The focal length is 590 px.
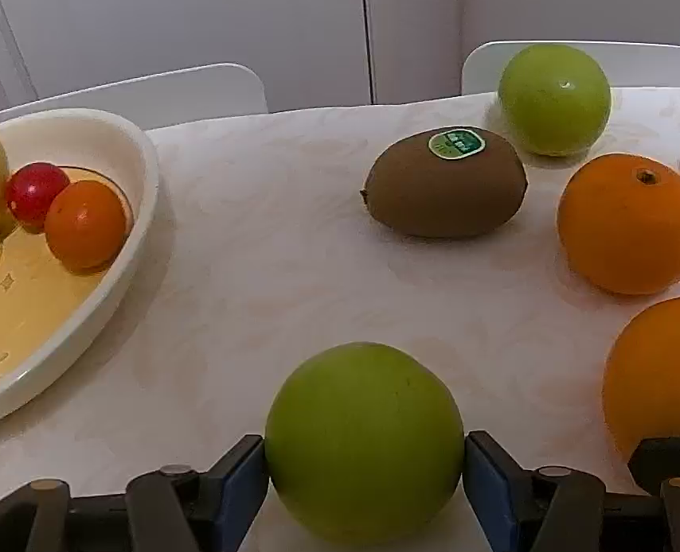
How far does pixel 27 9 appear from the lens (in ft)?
3.430

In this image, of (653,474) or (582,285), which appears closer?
(653,474)

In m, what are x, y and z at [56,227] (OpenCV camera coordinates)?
(-0.117, -0.021, 0.226)

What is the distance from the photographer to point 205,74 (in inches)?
11.52

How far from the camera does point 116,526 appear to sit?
0.092 meters

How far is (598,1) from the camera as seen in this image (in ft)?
1.586

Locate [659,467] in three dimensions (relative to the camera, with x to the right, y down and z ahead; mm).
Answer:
(83, 49, 132)

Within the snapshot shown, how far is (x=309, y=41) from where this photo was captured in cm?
117.2

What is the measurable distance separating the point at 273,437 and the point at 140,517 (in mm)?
56

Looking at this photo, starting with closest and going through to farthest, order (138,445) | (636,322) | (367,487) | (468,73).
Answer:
(367,487) < (636,322) < (138,445) < (468,73)

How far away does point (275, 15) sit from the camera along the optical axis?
1.123m

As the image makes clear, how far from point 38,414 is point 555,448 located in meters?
0.186

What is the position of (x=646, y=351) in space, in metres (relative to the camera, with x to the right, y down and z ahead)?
(0.085, 0.020, 0.150)

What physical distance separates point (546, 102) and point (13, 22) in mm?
1235

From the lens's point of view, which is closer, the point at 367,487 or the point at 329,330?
the point at 367,487

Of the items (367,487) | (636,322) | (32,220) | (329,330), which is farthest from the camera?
(32,220)

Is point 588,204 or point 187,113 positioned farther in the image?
point 187,113

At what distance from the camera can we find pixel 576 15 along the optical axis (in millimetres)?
543

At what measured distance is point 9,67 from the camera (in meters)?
1.125

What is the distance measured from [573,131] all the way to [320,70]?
1056 millimetres

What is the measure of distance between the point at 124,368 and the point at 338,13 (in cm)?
107.6

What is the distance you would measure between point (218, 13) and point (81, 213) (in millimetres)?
1030

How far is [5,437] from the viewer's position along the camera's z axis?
196 mm
